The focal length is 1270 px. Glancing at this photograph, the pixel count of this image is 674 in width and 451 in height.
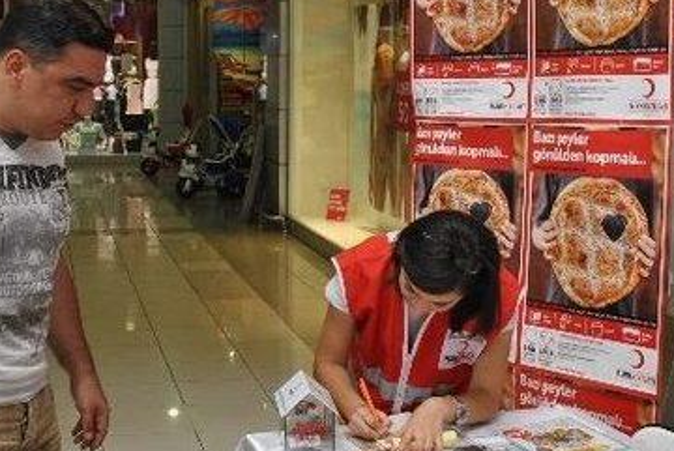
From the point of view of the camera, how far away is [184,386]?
609cm

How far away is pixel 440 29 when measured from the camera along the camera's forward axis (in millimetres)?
4275

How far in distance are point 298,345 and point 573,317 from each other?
11.1 ft

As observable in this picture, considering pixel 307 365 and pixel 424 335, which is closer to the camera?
pixel 424 335

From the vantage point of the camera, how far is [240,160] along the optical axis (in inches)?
577

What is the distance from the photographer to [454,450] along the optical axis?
2.50 metres

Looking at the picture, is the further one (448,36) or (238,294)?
(238,294)

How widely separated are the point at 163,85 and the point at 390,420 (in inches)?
695

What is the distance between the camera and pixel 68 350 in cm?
274

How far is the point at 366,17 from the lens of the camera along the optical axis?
10393 mm

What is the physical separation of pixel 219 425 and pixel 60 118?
320 cm

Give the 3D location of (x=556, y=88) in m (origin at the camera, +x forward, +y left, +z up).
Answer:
(3.83, -0.67, 0.41)

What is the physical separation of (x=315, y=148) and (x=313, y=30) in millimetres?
1050

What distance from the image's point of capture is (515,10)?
3.99 meters

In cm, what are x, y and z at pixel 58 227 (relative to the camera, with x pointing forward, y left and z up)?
(250, 54, 0)

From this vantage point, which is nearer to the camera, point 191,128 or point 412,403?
point 412,403

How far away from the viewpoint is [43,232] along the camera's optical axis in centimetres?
245

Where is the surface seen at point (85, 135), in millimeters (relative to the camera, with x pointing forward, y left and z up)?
(21811, 4255, 1520)

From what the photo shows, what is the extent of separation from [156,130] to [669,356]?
55.1ft

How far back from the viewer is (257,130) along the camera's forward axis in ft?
42.8

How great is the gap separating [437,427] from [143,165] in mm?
16059

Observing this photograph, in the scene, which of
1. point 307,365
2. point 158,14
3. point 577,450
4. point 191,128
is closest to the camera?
point 577,450

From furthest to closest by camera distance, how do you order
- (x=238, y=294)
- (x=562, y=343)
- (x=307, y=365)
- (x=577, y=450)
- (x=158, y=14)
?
(x=158, y=14), (x=238, y=294), (x=307, y=365), (x=562, y=343), (x=577, y=450)
